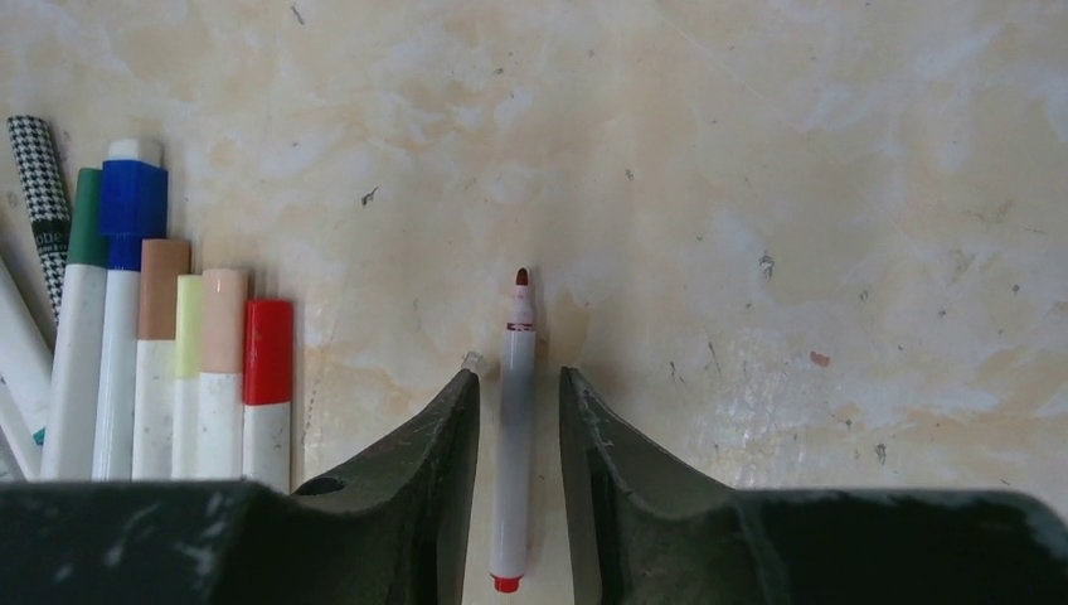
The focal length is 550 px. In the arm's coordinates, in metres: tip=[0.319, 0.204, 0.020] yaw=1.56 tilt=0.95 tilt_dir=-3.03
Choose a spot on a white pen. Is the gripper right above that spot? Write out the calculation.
White pen: pixel (516, 358)
Going straight down, the gripper lands at: (521, 380)
Offset right in the picture ≈ -0.001 m
Offset up in the picture ≈ 0.006 m
Picture right, in the arm's axes = (cos(yaw), sin(yaw)) = (cos(1.56), sin(1.56)) = (0.011, 1.000)
Picture up, in the arm's axes = (-sin(yaw), cos(yaw)) = (-1.000, 0.011)
Move = offset right × picture right + offset up × picture up = -0.001 × (0.011, 1.000) + 0.006 × (-1.000, 0.011) = (-0.006, -0.001) m
Target = tip + move = (0.319, 0.204) + (-0.006, -0.001) = (0.313, 0.203) m
Distance to move = √((-0.006)² + (-0.001)²) = 0.006 m
Lined up (within 0.02 m)? 0.006 < 0.02, so yes
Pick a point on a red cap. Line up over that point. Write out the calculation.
Red cap: pixel (268, 311)
Going straight down, the gripper lands at: (521, 380)
Offset right in the picture ≈ -0.073 m
Offset up in the picture ≈ 0.018 m
Picture right, in the arm's axes = (cos(yaw), sin(yaw)) = (cos(1.56), sin(1.56)) = (0.011, 1.000)
Picture up, in the arm's axes = (-sin(yaw), cos(yaw)) = (-1.000, 0.011)
Move = offset right × picture right + offset up × picture up = -0.073 × (0.011, 1.000) + 0.018 × (-1.000, 0.011) = (-0.019, -0.073) m
Target = tip + move = (0.319, 0.204) + (-0.019, -0.073) = (0.300, 0.131) m
Distance to move = √((-0.019)² + (-0.073)²) = 0.075 m
Lined up before the move (within 0.02 m)? 0.075 ≥ 0.02, so no
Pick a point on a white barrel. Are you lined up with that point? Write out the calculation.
White barrel: pixel (76, 368)
Going straight down, the gripper lands at: (521, 380)
Offset right in the picture ≈ -0.130 m
Offset up in the picture ≈ 0.002 m
Picture right, in the arm's axes = (cos(yaw), sin(yaw)) = (cos(1.56), sin(1.56)) = (0.011, 1.000)
Picture up, in the arm's axes = (-sin(yaw), cos(yaw)) = (-1.000, 0.011)
Move = offset right × picture right + offset up × picture up = -0.130 × (0.011, 1.000) + 0.002 × (-1.000, 0.011) = (-0.003, -0.130) m
Target = tip + move = (0.319, 0.204) + (-0.003, -0.130) = (0.316, 0.074) m
Distance to move = √((-0.003)² + (-0.130)²) = 0.130 m
Lined up (within 0.02 m)? 0.130 ≥ 0.02, so no
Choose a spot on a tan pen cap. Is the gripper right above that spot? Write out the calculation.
Tan pen cap: pixel (165, 252)
Going straight down, the gripper lands at: (521, 380)
Offset right in the picture ≈ -0.108 m
Offset up in the picture ≈ 0.037 m
Picture right, in the arm's axes = (cos(yaw), sin(yaw)) = (cos(1.56), sin(1.56)) = (0.011, 1.000)
Picture up, in the arm's axes = (-sin(yaw), cos(yaw)) = (-1.000, 0.011)
Move = offset right × picture right + offset up × picture up = -0.108 × (0.011, 1.000) + 0.037 × (-1.000, 0.011) = (-0.038, -0.108) m
Target = tip + move = (0.319, 0.204) + (-0.038, -0.108) = (0.281, 0.096) m
Distance to move = √((-0.038)² + (-0.108)²) = 0.114 m
Lined up (within 0.02 m)? 0.114 ≥ 0.02, so no
